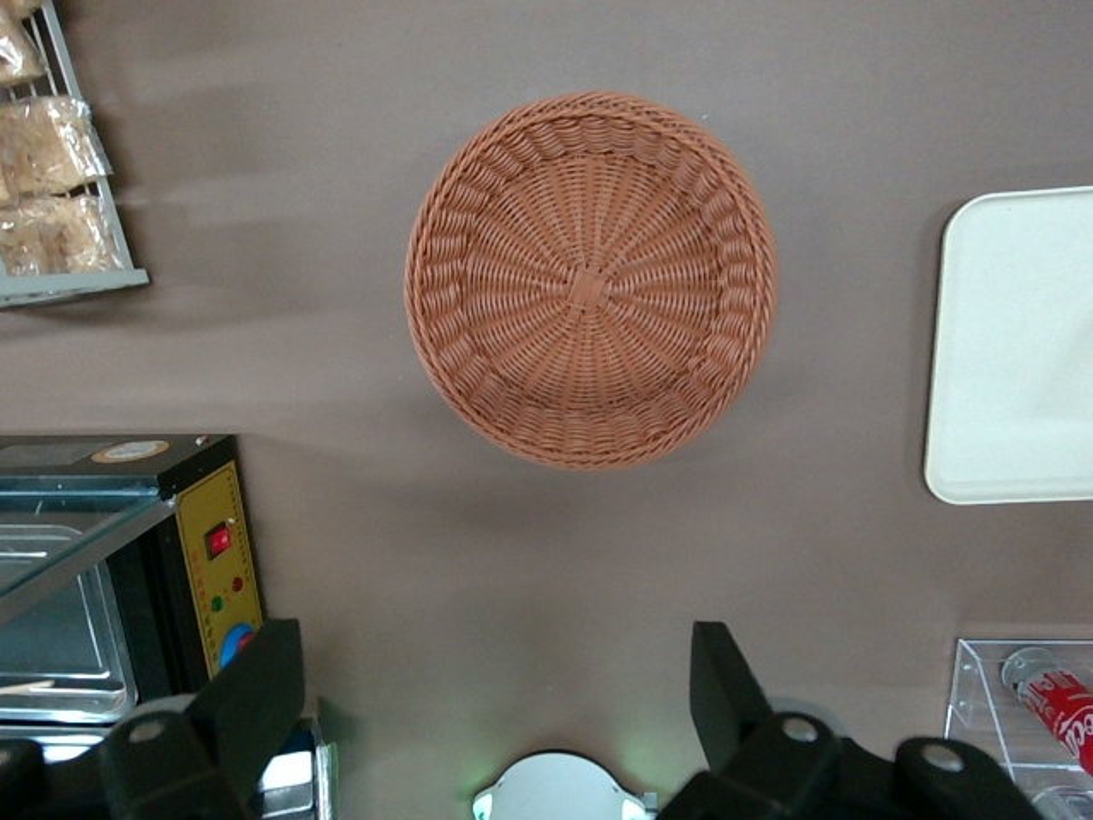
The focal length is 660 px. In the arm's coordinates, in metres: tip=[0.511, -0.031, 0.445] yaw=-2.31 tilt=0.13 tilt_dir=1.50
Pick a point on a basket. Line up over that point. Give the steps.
Basket: at (588, 282)
Spot straight below the gripper: (582, 360)
Offset right in the image ≈ 0.004 m
Offset up in the image ≈ 0.066 m
Image right, in the arm's axes = (cos(yaw), sin(yaw)) = (cos(-2.31), sin(-2.31)) = (-0.674, -0.739)
Image up, in the arm's axes = (-sin(yaw), cos(yaw)) = (0.739, -0.674)
Move = offset right × image right + offset up × image up = 0.004 × (-0.674, -0.739) + 0.066 × (0.739, -0.674) = (0.046, -0.047) m
Goal = tip + move = (0.511, -0.031) + (0.046, -0.047) = (0.557, -0.078) m
Length of the move = √(0.046² + (-0.047)²) = 0.066 m
Lined up already (within 0.02 m)? 0.066 ≥ 0.02, so no
